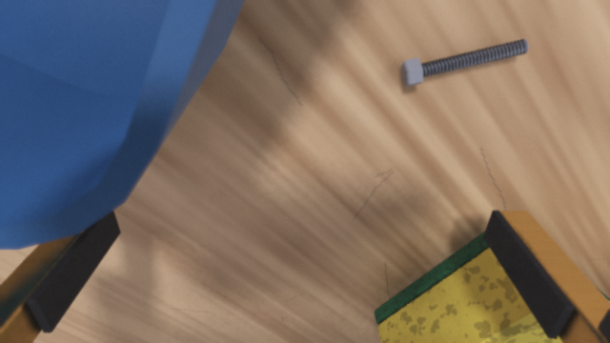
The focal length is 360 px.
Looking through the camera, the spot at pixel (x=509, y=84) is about 10 cm away.
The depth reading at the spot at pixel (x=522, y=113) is 11 cm.
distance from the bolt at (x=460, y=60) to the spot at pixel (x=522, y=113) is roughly 3 cm
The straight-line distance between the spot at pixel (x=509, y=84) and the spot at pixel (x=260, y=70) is 7 cm.
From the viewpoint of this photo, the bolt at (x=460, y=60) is 9 cm away.
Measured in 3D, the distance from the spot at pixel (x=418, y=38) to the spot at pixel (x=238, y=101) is 5 cm.
